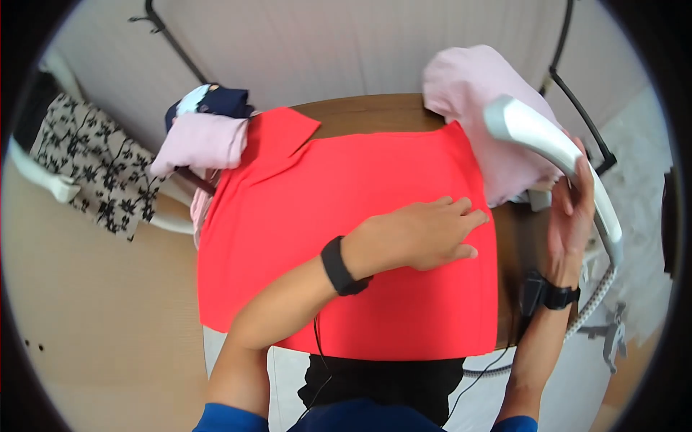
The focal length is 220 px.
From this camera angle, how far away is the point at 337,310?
1.066 feet

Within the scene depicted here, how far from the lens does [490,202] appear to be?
1.009 ft

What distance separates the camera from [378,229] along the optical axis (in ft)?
0.69

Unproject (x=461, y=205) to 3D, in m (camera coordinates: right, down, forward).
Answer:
(0.155, -0.021, 0.253)

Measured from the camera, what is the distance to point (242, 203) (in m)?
0.42

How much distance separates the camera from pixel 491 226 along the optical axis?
30.1 centimetres

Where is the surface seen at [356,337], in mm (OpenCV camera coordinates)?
(24, 177, 309)

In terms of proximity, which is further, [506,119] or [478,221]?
[478,221]

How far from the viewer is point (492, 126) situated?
0.603 feet

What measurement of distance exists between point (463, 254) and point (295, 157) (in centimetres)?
34.6

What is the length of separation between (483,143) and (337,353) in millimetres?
400

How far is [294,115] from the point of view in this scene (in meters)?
0.48

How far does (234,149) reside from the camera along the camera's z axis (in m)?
0.38

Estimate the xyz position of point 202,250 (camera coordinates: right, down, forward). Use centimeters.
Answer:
(-30.0, 6.0, 41.3)

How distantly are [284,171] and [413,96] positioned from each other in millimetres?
324

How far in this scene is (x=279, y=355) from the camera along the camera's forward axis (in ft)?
3.17

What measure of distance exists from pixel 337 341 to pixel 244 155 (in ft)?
1.46

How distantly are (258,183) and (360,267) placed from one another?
31.7 centimetres

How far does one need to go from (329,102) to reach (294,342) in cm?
49.5
